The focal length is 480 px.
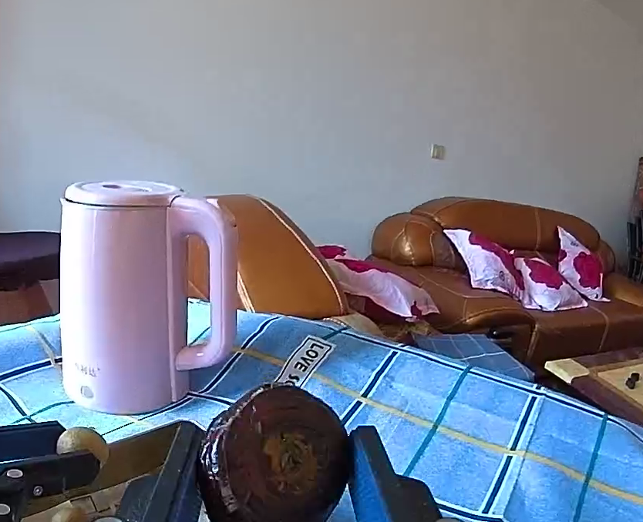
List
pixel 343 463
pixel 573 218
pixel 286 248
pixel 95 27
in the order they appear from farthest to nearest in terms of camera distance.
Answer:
pixel 573 218, pixel 95 27, pixel 286 248, pixel 343 463

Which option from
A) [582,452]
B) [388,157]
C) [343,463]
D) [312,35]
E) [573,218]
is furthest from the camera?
[573,218]

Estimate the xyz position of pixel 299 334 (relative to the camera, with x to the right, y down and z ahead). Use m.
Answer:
(-0.024, 0.083, 0.528)

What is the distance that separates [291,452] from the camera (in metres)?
0.099

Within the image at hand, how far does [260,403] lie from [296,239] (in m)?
1.228

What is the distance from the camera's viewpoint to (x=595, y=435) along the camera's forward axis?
36.7 cm

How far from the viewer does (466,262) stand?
7.699 ft

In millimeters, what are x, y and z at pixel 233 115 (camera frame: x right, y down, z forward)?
(-428, -739, 2284)

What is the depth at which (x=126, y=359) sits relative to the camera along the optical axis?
16.12 inches

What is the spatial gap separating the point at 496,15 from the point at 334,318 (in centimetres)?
267.9

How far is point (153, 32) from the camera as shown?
6.657 feet

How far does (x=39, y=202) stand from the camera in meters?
1.981

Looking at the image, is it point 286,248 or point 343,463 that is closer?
point 343,463

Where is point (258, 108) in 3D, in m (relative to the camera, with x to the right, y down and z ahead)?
(-0.306, -0.789, 2.328)

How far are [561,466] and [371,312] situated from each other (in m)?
1.182

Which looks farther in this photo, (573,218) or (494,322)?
(573,218)

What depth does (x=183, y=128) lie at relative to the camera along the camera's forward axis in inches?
86.70

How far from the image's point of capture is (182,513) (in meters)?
0.076

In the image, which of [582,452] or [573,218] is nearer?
[582,452]

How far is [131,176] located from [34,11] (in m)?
1.018

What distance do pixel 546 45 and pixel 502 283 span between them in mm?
2036

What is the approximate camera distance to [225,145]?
7.568 ft

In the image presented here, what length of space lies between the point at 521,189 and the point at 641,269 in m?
1.324
